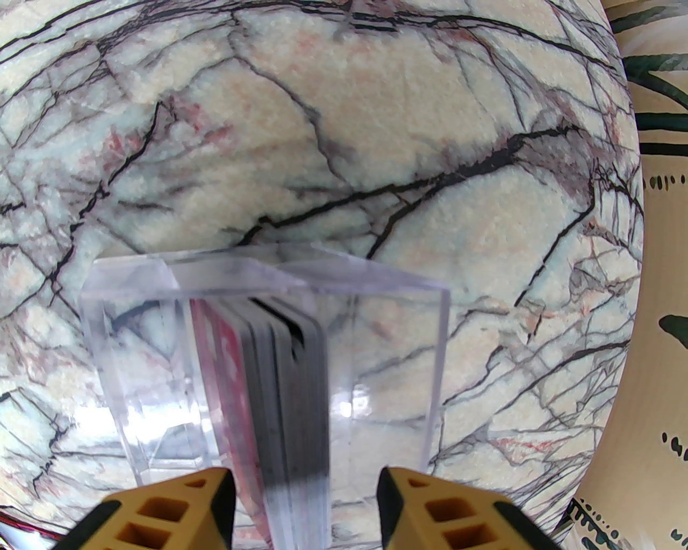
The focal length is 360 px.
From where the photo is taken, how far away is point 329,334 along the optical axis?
15.0 centimetres

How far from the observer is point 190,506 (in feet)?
0.209

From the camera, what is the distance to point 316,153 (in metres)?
0.134

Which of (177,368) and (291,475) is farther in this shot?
(177,368)

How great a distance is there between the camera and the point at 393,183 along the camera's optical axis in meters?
0.141

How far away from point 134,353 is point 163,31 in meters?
0.138

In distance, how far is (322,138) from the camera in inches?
5.22

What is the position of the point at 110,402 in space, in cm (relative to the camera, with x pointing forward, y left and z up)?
(14.3, 9.5, -5.9)

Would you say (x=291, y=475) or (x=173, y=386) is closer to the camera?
(x=291, y=475)

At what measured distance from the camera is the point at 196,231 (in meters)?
0.133

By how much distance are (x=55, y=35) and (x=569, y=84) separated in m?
0.273

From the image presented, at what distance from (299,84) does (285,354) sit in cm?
10.5

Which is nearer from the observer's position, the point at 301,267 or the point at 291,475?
the point at 291,475

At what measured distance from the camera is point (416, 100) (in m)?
0.134

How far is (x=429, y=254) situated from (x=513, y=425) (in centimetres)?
13.1

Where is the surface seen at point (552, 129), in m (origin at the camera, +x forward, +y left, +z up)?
(0.145, -0.129, 0.079)

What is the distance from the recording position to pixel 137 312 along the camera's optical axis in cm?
13.6

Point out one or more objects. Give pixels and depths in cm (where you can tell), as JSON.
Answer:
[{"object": "credit cards", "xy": [289, 376], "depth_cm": 7.8}, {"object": "clear plastic box", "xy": [393, 345]}]
